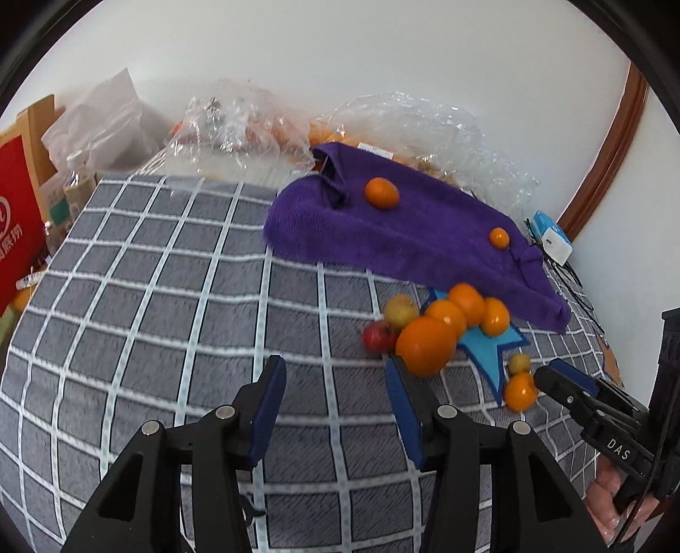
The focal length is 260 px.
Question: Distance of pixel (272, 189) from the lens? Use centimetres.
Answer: 25.4 centimetres.

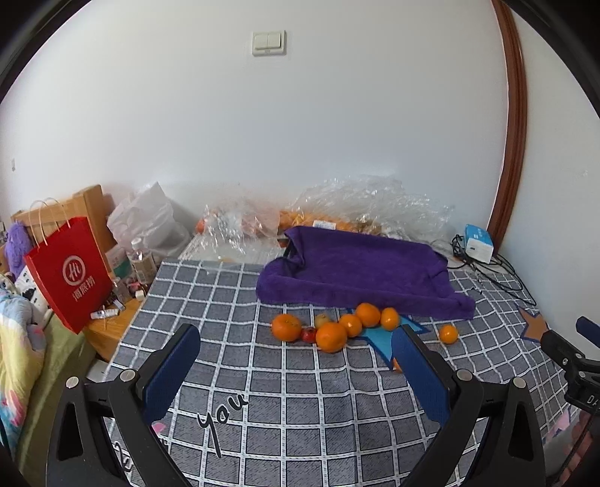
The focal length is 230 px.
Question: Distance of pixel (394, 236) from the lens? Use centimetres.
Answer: 52.9 centimetres.

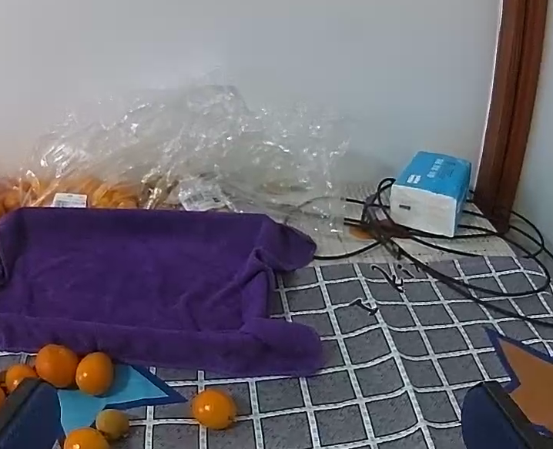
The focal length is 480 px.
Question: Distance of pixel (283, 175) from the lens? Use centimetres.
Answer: 63.6 centimetres.

